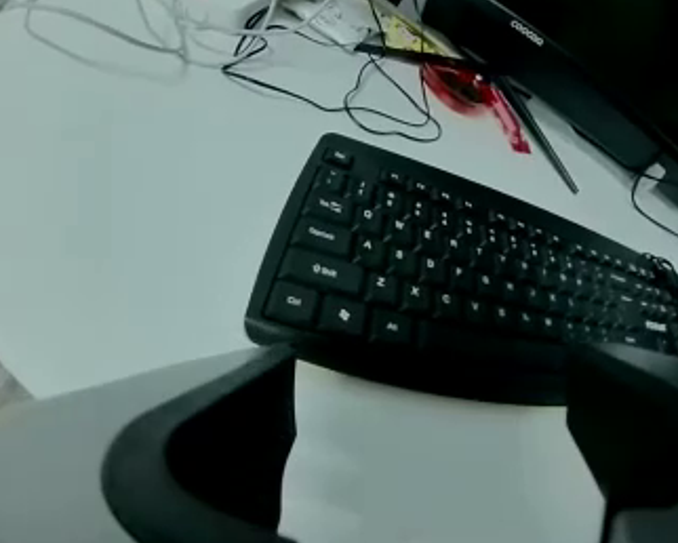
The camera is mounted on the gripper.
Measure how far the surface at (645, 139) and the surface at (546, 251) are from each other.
About 44.9 cm
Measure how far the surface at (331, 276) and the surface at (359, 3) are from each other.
About 37.0 cm
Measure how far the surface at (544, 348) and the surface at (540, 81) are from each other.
About 45.2 cm
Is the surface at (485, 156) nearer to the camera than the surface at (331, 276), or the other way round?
The surface at (331, 276)
